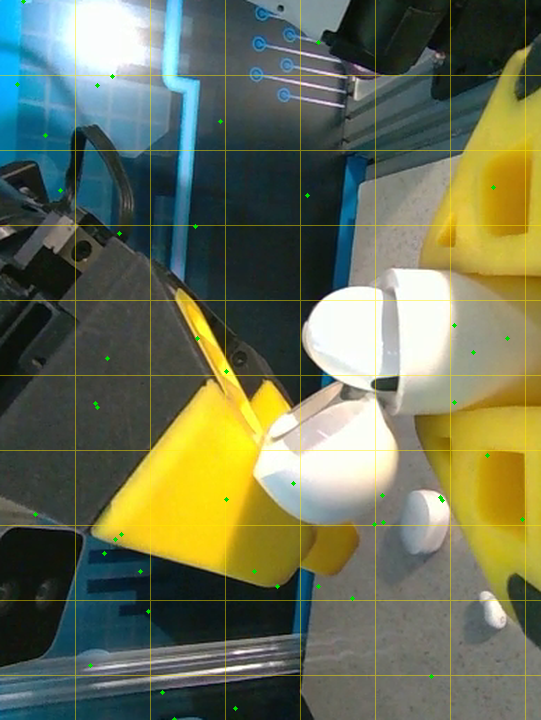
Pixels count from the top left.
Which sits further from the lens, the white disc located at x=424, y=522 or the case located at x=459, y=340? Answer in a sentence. The white disc sits farther back.
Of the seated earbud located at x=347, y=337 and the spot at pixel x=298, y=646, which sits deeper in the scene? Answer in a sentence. The spot at pixel x=298, y=646, it's more distant.
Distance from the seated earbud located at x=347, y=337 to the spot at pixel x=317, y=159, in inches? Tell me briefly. Approximately 27.2 in.
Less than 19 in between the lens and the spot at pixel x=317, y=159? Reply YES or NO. NO
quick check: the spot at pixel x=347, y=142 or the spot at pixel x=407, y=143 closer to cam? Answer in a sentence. I'd say the spot at pixel x=407, y=143.
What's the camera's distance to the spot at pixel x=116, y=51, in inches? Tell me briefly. Around 24.6 in.
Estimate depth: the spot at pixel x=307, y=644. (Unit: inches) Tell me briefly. 29.8 in.
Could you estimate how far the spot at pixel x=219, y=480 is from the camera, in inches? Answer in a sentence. I'd estimate 4.0 in.
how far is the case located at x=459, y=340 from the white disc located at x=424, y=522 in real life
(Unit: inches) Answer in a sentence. My estimate is 17.5 in.
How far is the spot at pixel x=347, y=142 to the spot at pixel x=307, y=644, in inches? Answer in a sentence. It's about 26.8 in.
